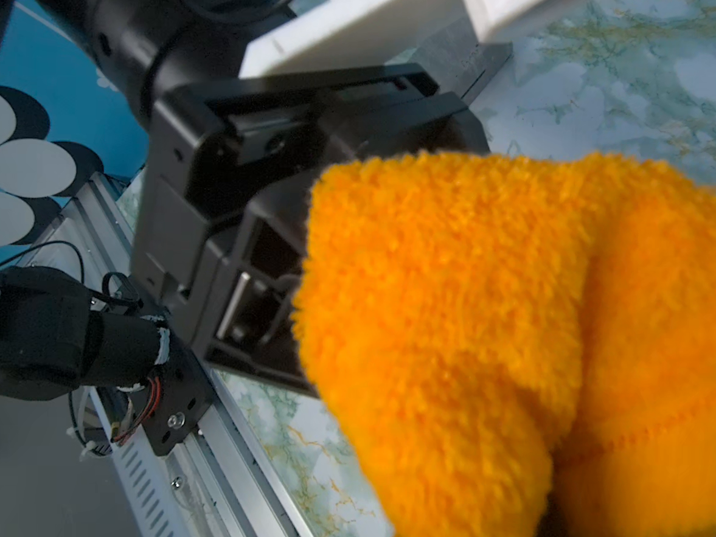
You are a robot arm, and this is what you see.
Straight-line distance, the point at [689, 336] to the cloth at pixel [493, 323]: 28 mm.
The depth gap between the cloth at pixel [493, 323] and the farther point at [198, 15] is 78 mm.
The distance between the lens and the point at [669, 42] is 284 mm.
The point at [617, 502] has a depth from the camera of 58 mm.
The photo places the point at [689, 336] at a depth of 49 mm.
The point at [64, 173] lies at roughly 640 mm from the camera.
Relative to the camera, the point at [44, 239] sits at a depth of 673 mm.
